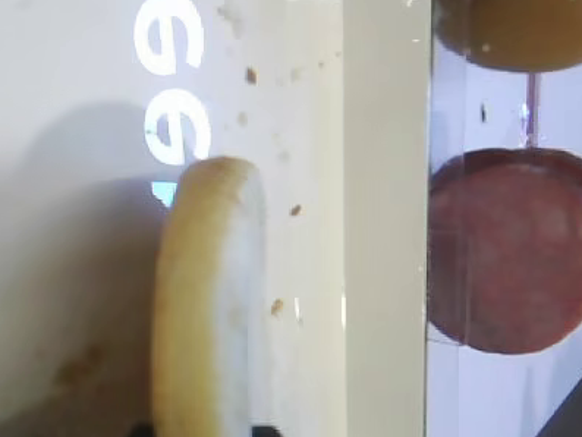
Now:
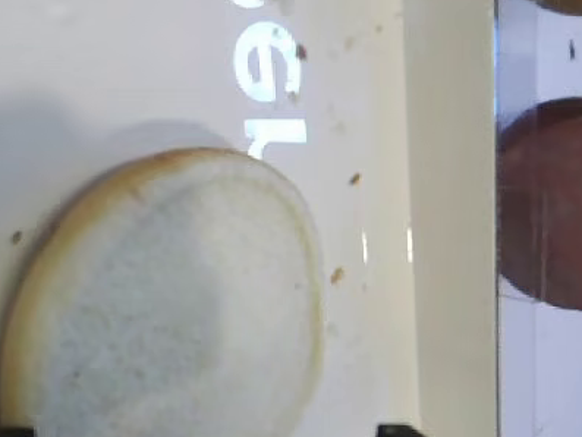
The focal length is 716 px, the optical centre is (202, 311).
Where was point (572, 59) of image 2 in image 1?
[483, 120]
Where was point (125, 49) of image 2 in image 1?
[80, 43]
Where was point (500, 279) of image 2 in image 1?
[428, 322]
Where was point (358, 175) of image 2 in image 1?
[299, 207]
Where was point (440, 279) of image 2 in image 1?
[372, 318]
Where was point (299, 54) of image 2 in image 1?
[249, 78]
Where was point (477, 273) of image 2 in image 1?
[408, 313]
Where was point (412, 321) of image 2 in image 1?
[343, 361]
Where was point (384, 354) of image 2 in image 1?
[317, 392]
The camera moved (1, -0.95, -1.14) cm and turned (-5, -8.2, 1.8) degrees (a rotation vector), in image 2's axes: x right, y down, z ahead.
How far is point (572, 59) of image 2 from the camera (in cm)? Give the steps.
Match in image 1: (483, 120)
Lens distortion: small
Corrected for the turn = (483, 120) rotated by (5, 8.2, -1.8) degrees = (612, 23)
Disparity in x = 612 − 572 = 40 px
Pixels from centre = 612 − 202 = 410 px
Depth = (focal length × move right − pixels from centre × move ahead) ÷ disparity = (716 × 1 − 410 × (-1.14)) ÷ 40 = (716 − (-467.4)) ÷ 40 = 1183.4 ÷ 40 = 29.6 cm
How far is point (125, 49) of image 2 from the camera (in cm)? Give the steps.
Match in image 1: (80, 43)
Lens distortion: small
Corrected for the turn = (80, 43) rotated by (5, 8.2, -1.8) degrees = (172, -24)
Disparity in y = -24 − 49 = -73 px
Pixels from centre = -24 − 311 = -335 px
Depth = (focal length × move down − pixels from centre × move ahead) ÷ disparity = (716 × (-0.95) − (-335) × (-1.14)) ÷ (-73) = (-680.2 − 381.9) ÷ (-73) = -1062.1 ÷ (-73) = 14.5 cm
